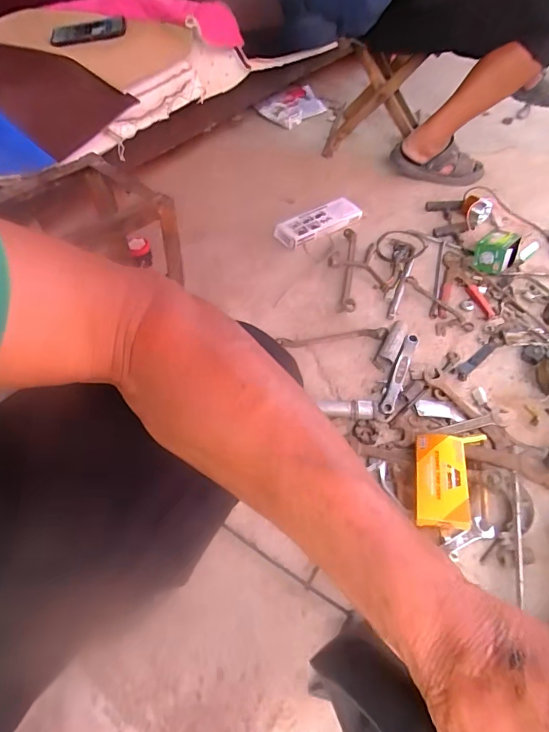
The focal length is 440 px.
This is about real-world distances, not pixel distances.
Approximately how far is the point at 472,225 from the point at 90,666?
44.46 inches

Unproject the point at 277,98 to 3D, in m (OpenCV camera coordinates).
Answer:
(0.009, -0.905, 1.496)

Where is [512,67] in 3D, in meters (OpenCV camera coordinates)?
(0.527, -0.661, 0.978)

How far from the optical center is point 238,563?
0.624 meters

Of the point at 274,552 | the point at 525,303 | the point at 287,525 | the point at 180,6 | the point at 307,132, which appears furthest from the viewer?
the point at 307,132

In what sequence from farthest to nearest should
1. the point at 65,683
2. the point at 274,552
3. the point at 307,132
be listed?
the point at 307,132
the point at 274,552
the point at 65,683

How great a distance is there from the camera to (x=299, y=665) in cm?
55.2

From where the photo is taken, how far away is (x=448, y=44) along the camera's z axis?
1007 mm

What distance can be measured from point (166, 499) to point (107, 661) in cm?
31.9

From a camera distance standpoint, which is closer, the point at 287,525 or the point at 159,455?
the point at 287,525

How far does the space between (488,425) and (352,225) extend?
23.37 inches

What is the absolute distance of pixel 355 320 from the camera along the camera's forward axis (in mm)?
912

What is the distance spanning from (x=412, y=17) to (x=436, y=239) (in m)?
0.477

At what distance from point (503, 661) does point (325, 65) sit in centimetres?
165.4

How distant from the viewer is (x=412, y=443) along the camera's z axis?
28.72 inches

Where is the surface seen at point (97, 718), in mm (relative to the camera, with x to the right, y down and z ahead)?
(-202, 402, 505)

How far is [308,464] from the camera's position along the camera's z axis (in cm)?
22.0

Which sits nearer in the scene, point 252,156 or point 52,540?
point 52,540

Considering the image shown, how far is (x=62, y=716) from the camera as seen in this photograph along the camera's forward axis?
0.495 metres

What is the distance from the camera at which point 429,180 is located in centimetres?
119.2

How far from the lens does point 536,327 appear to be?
895 mm

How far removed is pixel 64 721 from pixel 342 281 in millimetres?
840

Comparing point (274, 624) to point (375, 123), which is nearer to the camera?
point (274, 624)
